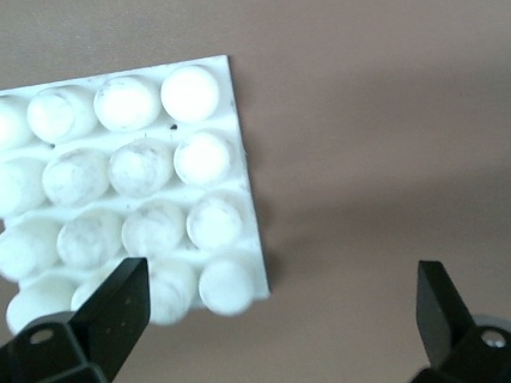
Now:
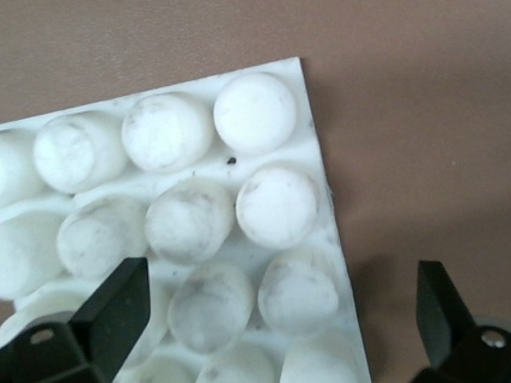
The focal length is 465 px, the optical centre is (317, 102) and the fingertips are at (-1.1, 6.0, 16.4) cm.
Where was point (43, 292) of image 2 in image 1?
[30, 216]
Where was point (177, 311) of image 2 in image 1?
[128, 230]
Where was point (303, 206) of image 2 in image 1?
[220, 160]
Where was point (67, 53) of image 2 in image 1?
[53, 40]
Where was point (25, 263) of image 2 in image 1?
[17, 192]
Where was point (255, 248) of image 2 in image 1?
[186, 188]
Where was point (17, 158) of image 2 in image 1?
[15, 117]
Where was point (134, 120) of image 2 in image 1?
[103, 93]
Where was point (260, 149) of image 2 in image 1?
[193, 119]
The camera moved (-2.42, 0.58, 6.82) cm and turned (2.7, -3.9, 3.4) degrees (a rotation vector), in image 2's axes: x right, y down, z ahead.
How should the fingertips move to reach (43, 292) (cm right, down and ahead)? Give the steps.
In image 1: (30, 216)
Lens distortion: small
With the camera's turn undone = (30, 216) rotated by (-2.7, 3.9, -3.4) degrees = (76, 250)
Shift in y = 250 - 292 = -42 px
Pixels from centre = 250 - 102 = 148 px
Depth = (focal length * move down - pixels from centre * move ahead) / shift = (465 * 0.58 - 148 * 6.82) / (-42) = (269.7 - 1009.36) / (-42) = -739.66 / (-42) = 17.6 cm
Right of the camera: about -10.5 cm
Down from the camera: about 7.3 cm
From the fingertips = (right, down, depth) - fingertips = (-10.5, 7.3, 17.6) - (-1.1, 6.0, 16.4) = (-9.4, 1.3, 1.2) cm
Would closing now pinch that exact spot? no
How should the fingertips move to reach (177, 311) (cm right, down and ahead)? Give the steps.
In image 1: (128, 230)
Lens distortion: small
With the camera's turn undone = (128, 230) rotated by (-2.7, 3.9, -3.4) degrees = (170, 260)
Shift in y = 260 - 311 = -51 px
Pixels from centre = 260 - 102 = 158 px
Depth = (focal length * move down - pixels from centre * move ahead) / shift = (465 * 0.58 - 158 * 6.82) / (-51) = (269.7 - 1077.56) / (-51) = -807.86 / (-51) = 15.8 cm
Right of the camera = (x - centre x) * depth / focal length = (177 - 317) * 15.8 / 465 = -4.8 cm
Down from the camera = (y - centre y) * depth / focal length = (311 - 102) * 15.8 / 465 = 7.1 cm
From the fingertips = (right, down, depth) - fingertips = (-4.8, 7.1, 15.8) - (-1.1, 6.0, 16.4) = (-3.7, 1.1, -0.6) cm
Would closing now pinch that exact spot? maybe
